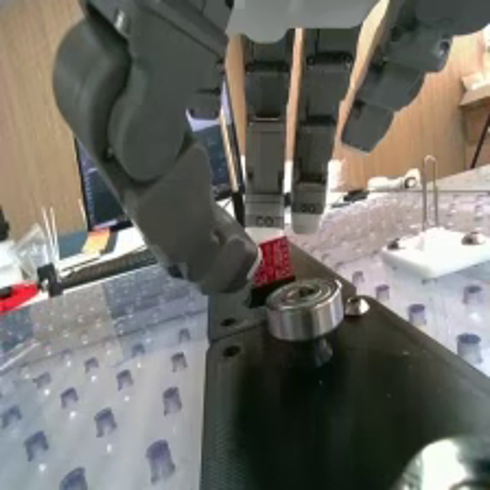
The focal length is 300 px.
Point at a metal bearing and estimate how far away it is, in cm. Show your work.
Pixel: (305, 309)
Opposite edges: (267, 309), (342, 309)
Apparent size = 342 - 267 = 75 px
Real size ≈ 2.2 cm
Depth = focal length × real size / apparent size = 300 × 2.2 / 75 = 8.8 cm
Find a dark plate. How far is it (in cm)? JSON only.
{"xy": [327, 405], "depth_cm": 7.5}
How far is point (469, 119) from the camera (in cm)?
261.4
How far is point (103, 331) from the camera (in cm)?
19.9
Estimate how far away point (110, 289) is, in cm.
31.4
